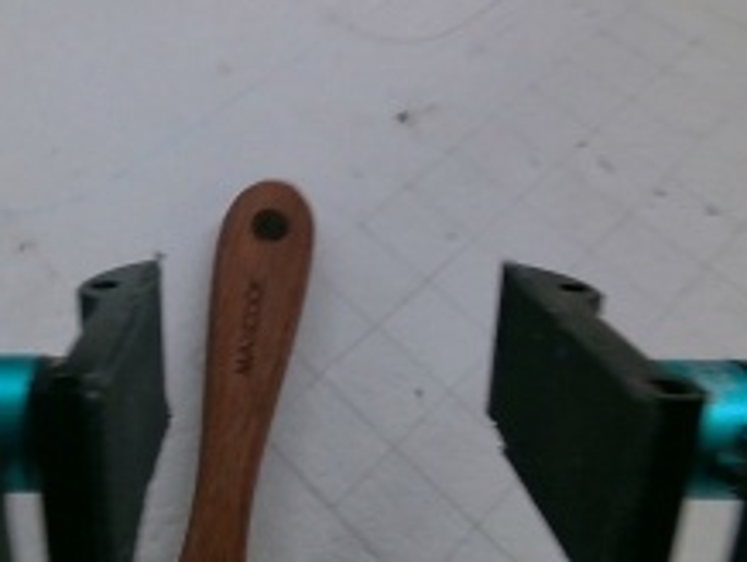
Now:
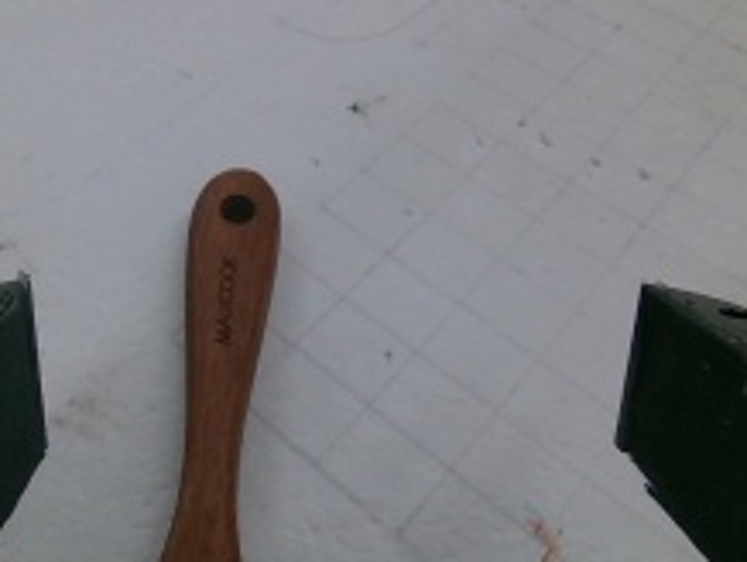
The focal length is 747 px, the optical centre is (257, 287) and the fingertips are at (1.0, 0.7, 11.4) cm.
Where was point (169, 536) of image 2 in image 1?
out of view
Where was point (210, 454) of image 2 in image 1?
[222, 495]
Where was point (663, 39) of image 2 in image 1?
[744, 58]
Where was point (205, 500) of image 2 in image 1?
[212, 546]
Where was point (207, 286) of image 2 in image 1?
[231, 309]
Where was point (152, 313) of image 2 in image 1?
[172, 331]
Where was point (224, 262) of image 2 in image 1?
[251, 284]
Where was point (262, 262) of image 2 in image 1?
[291, 286]
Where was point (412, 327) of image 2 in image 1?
[448, 364]
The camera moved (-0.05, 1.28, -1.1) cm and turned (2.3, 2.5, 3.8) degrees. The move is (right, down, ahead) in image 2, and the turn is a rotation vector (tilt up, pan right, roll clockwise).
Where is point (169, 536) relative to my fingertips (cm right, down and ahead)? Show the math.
Same point in image 1: out of view, so can't triangulate
Depth ≈ 14.8 cm
Right of the camera = (x - centre x) × depth / focal length = (169 - 257) × 14.8 / 747 = -1.7 cm
Down from the camera = (y - centre y) × depth / focal length = (536 - 287) × 14.8 / 747 = 4.9 cm
Offset = (right, down, depth) - fingertips = (-1.7, 4.9, 14.8) - (1.0, 0.7, 11.4) = (-2.7, 4.2, 3.4) cm
If I closed now, would that point be between the fingertips? no
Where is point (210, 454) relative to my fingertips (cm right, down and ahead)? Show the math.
Same point in image 1: (222, 495)
Lens distortion: small
Without the rotation = (222, 495) rotated by (-2.3, -2.5, -3.8) degrees = (204, 531)
Disparity in y = 531 - 454 = 77 px
Pixels from centre = 531 - 287 = 244 px
Depth = (focal length × move down - pixels from centre × move ahead) / disparity = (747 × 1.28 - 244 × (-1.1)) / 77 = (956.16 - (-268.4)) / 77 = 1224.56 / 77 = 15.9 cm
Right of the camera = (x - centre x) × depth / focal length = (210 - 257) × 15.9 / 747 = -1.0 cm
Down from the camera = (y - centre y) × depth / focal length = (454 - 287) × 15.9 / 747 = 3.6 cm
Offset = (right, down, depth) - fingertips = (-1.0, 3.6, 15.9) - (1.0, 0.7, 11.4) = (-2.0, 2.9, 4.5) cm
If I closed now, would that point be between the fingertips? no
